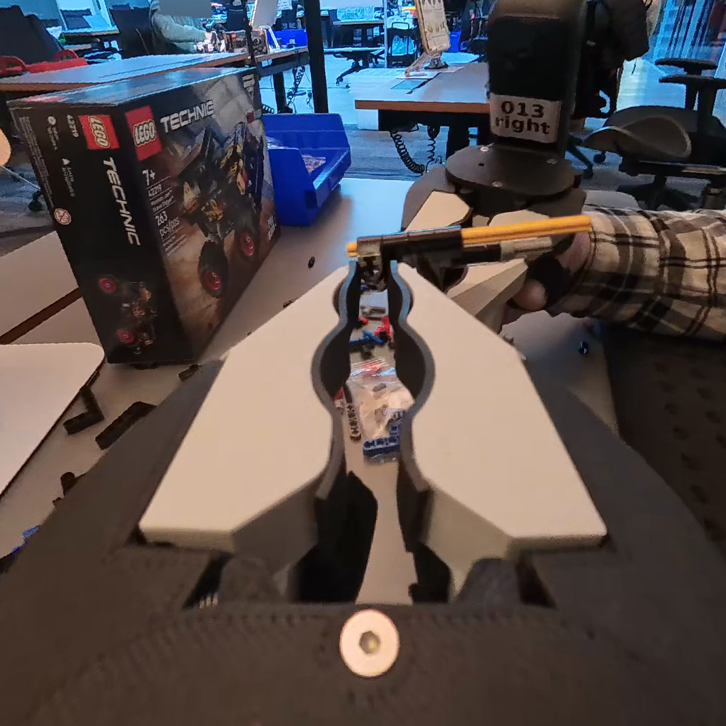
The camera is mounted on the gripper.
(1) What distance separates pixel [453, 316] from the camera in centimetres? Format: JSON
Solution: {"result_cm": 10.7}
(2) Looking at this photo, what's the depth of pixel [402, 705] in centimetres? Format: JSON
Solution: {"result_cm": 4.8}
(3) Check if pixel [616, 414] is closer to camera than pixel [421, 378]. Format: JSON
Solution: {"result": false}
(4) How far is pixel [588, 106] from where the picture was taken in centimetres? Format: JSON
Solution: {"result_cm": 255.8}
